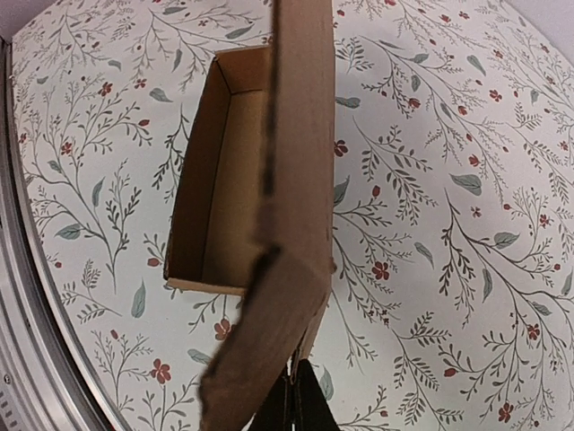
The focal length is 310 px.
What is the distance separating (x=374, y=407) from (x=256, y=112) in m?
0.252

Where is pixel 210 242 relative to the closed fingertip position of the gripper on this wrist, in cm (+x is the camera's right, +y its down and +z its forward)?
(-5.8, -3.1, 12.4)

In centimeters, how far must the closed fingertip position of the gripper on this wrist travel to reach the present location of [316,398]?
2.7

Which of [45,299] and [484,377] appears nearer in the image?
[484,377]

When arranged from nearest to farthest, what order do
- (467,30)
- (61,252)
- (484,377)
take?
(484,377), (61,252), (467,30)

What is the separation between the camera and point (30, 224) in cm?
24.0

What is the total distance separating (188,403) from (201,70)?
0.298m

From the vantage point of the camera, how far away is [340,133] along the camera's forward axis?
0.822ft

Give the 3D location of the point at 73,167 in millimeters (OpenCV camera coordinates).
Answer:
(-213, -46, 249)

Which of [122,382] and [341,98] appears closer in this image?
[122,382]

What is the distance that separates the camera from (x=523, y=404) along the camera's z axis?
0.179m

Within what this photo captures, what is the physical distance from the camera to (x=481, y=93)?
0.264m

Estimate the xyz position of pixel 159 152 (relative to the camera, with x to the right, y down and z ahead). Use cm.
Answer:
(-11.4, -5.4, 25.0)

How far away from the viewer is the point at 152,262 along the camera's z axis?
0.223 m

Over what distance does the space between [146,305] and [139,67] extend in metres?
0.246

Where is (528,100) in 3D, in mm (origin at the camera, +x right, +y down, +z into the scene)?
(281, -132, 264)

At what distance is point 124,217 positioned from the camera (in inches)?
9.21

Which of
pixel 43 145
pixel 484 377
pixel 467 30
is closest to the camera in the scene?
pixel 484 377

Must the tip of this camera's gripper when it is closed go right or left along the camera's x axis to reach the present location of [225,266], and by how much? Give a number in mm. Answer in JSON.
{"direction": "left", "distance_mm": 46}

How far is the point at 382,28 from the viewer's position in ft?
0.950

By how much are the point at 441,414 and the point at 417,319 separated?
85 mm

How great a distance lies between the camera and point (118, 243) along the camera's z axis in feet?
0.748

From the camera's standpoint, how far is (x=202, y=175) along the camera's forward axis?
0.693 feet

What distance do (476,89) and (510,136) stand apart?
63 millimetres

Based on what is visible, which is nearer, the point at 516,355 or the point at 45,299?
the point at 516,355

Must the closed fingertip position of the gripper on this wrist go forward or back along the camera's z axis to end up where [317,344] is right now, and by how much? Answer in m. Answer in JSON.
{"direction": "forward", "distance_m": 0.111}

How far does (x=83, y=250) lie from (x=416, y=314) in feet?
0.919
